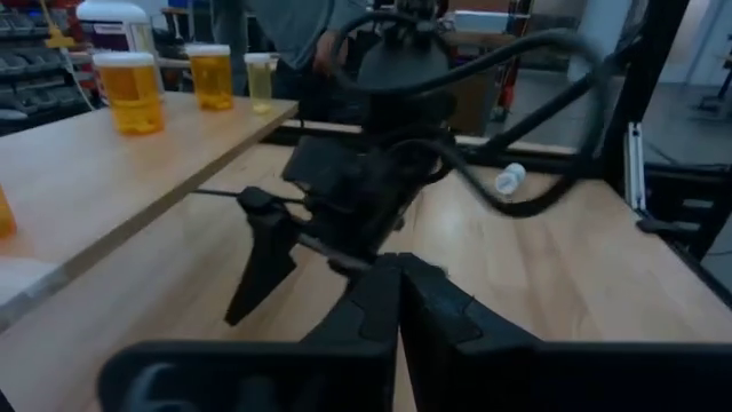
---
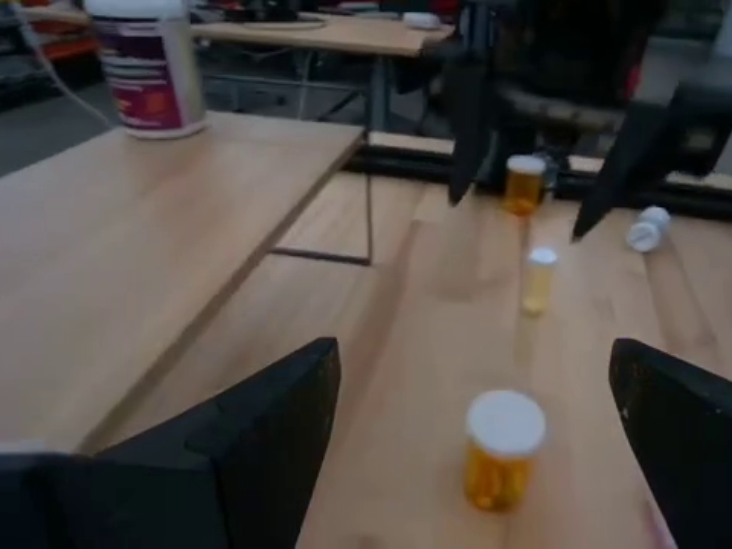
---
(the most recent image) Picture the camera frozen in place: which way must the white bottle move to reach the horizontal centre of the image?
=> right
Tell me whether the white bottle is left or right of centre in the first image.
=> left
